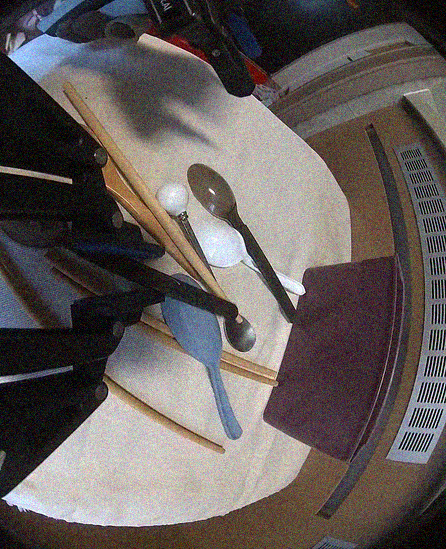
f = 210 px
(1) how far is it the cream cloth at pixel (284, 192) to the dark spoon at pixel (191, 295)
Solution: about 16.3 cm
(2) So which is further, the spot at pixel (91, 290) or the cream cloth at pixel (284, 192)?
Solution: the cream cloth at pixel (284, 192)
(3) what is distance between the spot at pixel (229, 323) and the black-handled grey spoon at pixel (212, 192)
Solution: about 10.0 cm
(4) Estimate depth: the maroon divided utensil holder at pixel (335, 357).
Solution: about 14.6 cm
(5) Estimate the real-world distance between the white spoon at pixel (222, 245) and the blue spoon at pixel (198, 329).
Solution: about 6.1 cm
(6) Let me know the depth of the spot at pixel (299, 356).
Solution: about 17.6 cm
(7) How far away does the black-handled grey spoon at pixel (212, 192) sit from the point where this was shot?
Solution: about 15.5 cm
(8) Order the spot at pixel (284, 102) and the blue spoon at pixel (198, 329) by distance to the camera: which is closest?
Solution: the blue spoon at pixel (198, 329)
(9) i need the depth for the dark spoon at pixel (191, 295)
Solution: about 12.5 cm
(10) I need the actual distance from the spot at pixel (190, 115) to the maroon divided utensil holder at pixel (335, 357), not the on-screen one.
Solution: about 24.8 cm
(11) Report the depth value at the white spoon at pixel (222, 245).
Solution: about 14.9 cm
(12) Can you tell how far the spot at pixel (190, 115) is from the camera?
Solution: about 15.2 cm
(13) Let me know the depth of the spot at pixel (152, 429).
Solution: about 11.3 cm
